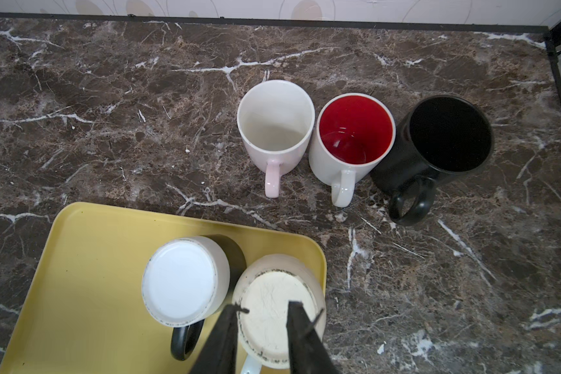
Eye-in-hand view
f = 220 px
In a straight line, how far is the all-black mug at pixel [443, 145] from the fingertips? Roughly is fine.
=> 294 millimeters.
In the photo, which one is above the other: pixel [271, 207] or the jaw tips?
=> Pixel [271, 207].
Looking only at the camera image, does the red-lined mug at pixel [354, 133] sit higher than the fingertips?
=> Yes.
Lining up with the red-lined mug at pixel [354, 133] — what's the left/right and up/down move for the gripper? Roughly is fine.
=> Right: 131 millimeters, up: 18 millimeters.
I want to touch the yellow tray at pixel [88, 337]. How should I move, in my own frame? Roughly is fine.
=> Left: 220 millimeters, down: 194 millimeters, forward: 109 millimeters.
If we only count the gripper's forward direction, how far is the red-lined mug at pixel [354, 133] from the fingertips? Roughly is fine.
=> 238 millimeters.
